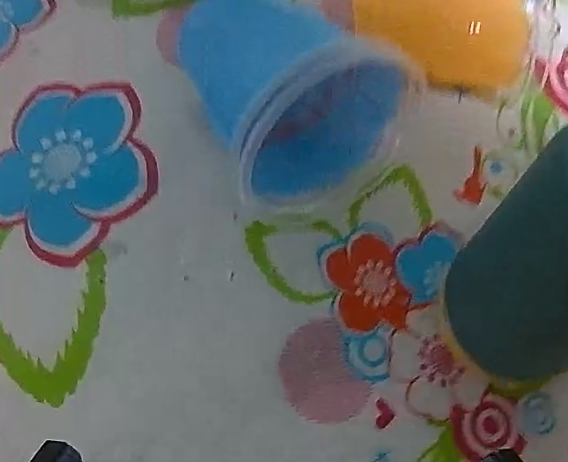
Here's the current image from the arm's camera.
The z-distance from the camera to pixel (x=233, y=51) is 18.3 centimetres.
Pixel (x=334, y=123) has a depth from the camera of 22.8 centimetres.
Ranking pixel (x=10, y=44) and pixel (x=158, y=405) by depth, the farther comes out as pixel (x=10, y=44).
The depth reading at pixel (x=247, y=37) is 18.2 centimetres.
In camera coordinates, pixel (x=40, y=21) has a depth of 27.2 centimetres.
